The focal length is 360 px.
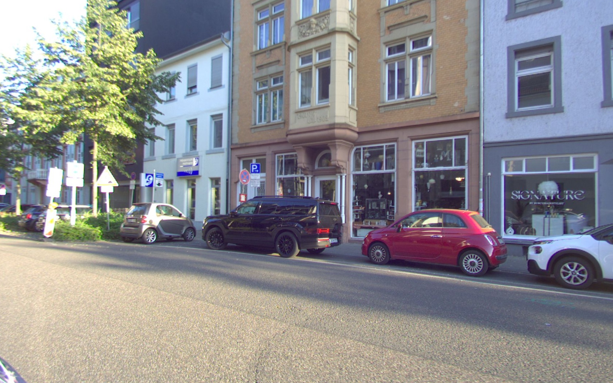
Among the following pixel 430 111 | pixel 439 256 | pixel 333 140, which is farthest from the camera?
pixel 333 140

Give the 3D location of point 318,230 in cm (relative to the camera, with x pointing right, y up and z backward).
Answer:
(33, -102, -974)

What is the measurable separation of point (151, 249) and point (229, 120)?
30.8ft

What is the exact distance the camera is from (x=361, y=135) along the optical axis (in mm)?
14518

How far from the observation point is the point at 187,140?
69.7ft

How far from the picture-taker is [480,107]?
39.7 ft

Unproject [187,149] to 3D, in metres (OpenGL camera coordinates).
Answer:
(-7.09, 2.42, -21.22)

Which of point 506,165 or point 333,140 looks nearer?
point 506,165

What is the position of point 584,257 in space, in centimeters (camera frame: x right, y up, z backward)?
(524, -121, -701)

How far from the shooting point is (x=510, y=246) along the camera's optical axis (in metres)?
8.68

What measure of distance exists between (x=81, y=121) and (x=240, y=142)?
7.21 m

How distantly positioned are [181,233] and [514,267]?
11534mm

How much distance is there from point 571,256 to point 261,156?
13.3 m

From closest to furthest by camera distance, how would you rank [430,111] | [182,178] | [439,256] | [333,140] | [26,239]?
[439,256] → [430,111] → [333,140] → [26,239] → [182,178]

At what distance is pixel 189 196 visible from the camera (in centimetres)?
2133

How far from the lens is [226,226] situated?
1146cm

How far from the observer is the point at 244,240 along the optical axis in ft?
36.1

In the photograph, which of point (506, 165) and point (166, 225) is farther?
point (166, 225)

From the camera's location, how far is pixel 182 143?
21.3 meters

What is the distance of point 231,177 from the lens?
1870cm

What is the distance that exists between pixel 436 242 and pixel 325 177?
7.35m

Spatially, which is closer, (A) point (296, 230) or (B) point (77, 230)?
(A) point (296, 230)

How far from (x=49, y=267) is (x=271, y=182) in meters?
10.4
